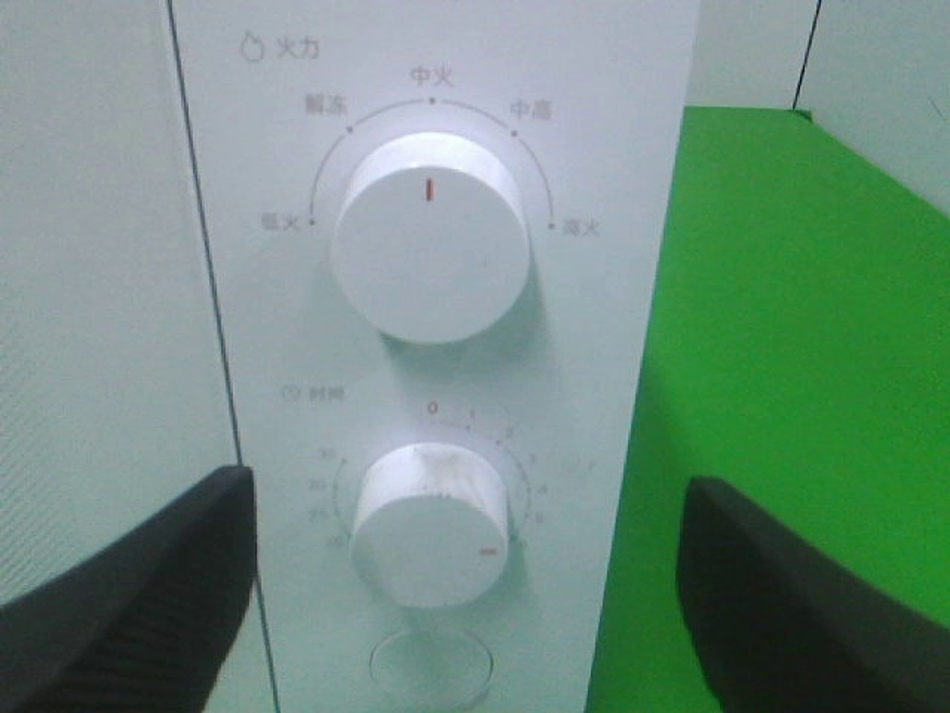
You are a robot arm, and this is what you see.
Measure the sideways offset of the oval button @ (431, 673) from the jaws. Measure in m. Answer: 0.012 left
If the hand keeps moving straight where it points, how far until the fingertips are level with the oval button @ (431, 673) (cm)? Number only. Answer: 6.6
